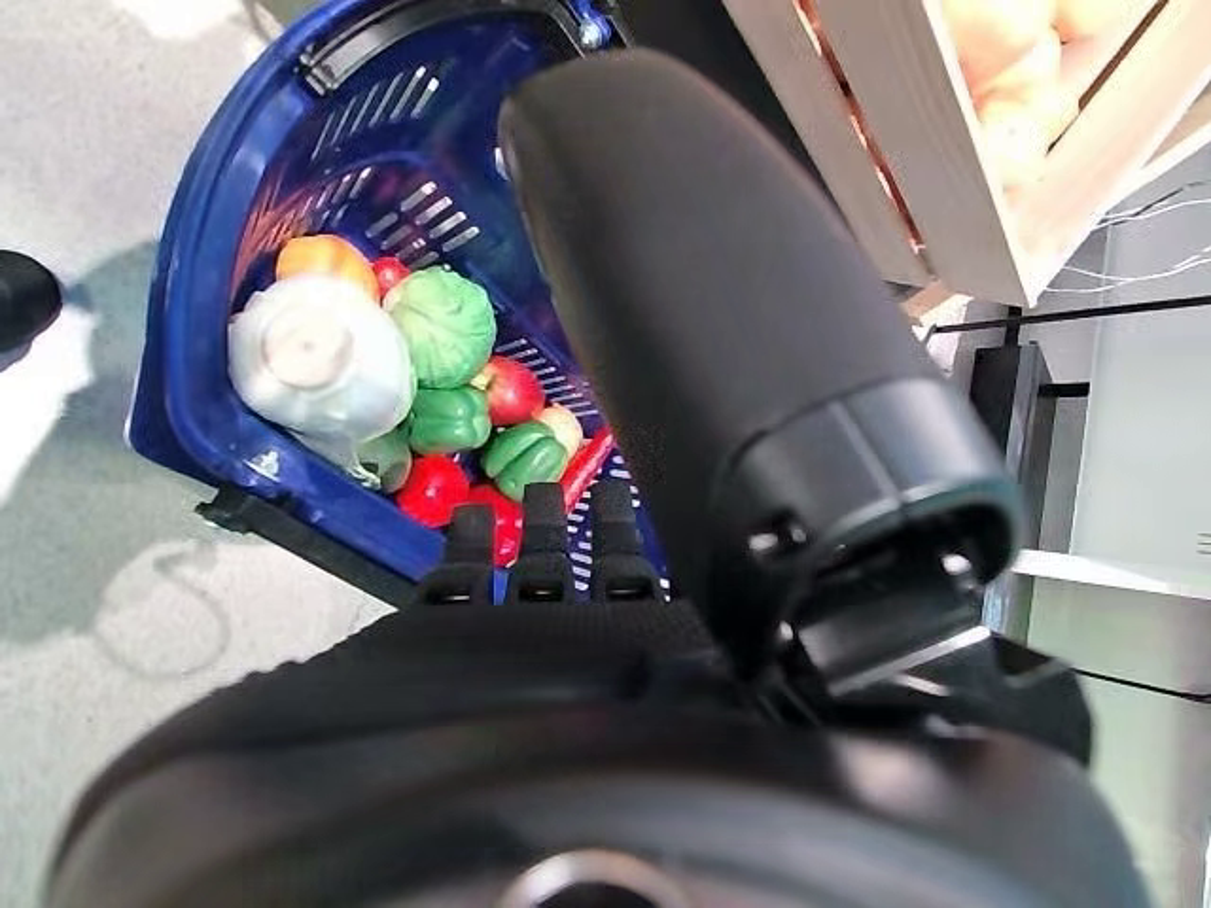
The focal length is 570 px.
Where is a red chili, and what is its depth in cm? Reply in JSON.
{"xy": [436, 490], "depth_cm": 49.9}
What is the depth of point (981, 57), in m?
0.28
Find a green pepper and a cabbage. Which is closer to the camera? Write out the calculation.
Green pepper: pixel (526, 454), depth ~ 53.8 cm
Cabbage: pixel (439, 307), depth ~ 45.6 cm
Depths: 45.6 < 53.8
Answer: cabbage
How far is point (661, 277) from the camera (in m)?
0.06
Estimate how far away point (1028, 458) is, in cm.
143.3
